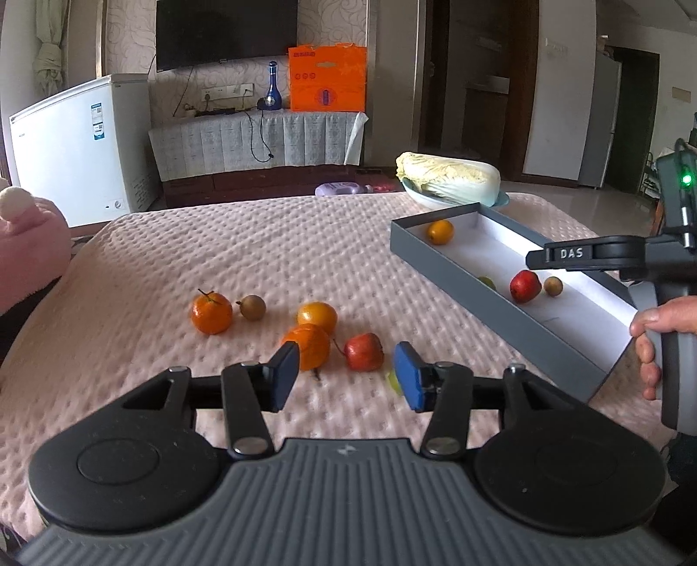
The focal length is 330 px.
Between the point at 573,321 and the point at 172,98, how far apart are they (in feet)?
7.605

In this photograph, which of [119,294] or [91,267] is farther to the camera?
[91,267]

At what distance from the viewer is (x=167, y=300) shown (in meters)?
0.316

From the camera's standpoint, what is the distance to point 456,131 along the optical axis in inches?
130.19

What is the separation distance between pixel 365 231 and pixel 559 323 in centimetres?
29.0

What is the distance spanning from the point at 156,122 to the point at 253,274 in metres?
2.080

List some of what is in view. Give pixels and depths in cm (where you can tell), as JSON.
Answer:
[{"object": "yellow-orange fruit", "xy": [317, 316], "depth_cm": 27.4}, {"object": "small green fruit", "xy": [394, 380]}, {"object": "small brown fruit", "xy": [553, 285], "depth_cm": 32.4}, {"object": "red fruit", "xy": [363, 352], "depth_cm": 24.0}, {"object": "white freezer", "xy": [82, 147], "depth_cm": 117.8}, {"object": "pink plush", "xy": [31, 235]}]

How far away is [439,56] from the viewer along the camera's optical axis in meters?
2.800

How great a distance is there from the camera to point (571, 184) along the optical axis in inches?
101.14

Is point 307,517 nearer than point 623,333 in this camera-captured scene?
Yes

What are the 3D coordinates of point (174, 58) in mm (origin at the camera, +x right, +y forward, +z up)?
(-1087, 1493, 1345)

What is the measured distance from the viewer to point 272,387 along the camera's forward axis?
0.340 ft

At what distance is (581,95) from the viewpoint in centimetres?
204.0

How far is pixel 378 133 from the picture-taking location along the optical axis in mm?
2076

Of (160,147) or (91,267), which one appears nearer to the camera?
(91,267)

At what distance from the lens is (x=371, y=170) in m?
2.114

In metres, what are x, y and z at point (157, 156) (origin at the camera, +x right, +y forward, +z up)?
(-1.081, 1.535, 0.660)

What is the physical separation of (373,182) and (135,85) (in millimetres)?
1598
